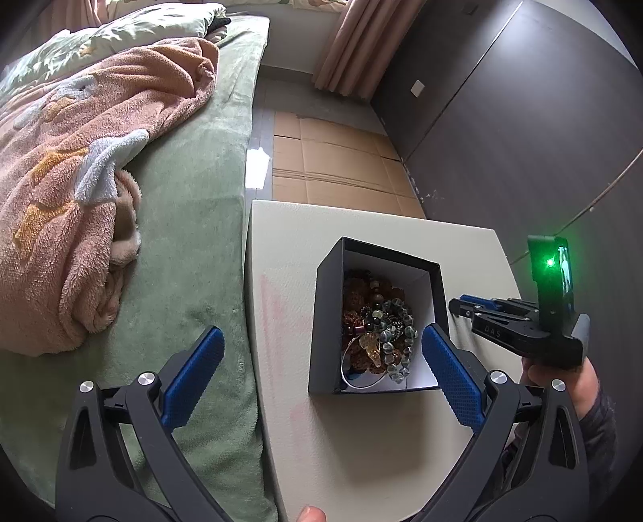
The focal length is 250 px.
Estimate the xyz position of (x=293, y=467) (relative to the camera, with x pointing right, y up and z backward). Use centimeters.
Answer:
(-2.3, -16.9, -14.5)

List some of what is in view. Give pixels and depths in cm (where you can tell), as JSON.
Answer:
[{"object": "black open box", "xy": [325, 321], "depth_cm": 18.7}, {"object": "cream table", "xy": [281, 281], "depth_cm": 22.2}, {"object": "pink fleece blanket", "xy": [80, 160]}, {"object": "green cover", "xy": [193, 200], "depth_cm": 23.3}]

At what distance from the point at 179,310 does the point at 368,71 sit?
168.0cm

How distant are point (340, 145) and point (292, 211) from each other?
1001 millimetres

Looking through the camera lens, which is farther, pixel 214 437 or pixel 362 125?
pixel 362 125

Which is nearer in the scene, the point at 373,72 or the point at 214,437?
the point at 214,437

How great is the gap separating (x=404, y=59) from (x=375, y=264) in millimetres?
1602

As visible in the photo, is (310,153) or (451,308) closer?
(451,308)

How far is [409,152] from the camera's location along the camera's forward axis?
3.845ft

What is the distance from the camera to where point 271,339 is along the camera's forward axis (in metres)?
0.19

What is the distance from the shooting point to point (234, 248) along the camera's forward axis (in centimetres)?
22.9

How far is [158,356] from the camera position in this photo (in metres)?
0.15

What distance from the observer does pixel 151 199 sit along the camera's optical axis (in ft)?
0.70

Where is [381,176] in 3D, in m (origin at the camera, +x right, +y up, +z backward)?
(0.284, 0.386, -1.107)

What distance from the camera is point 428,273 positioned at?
226mm

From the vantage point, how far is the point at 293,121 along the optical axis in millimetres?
1111

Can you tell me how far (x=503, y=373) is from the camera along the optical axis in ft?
0.21

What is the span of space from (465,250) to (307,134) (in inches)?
39.16
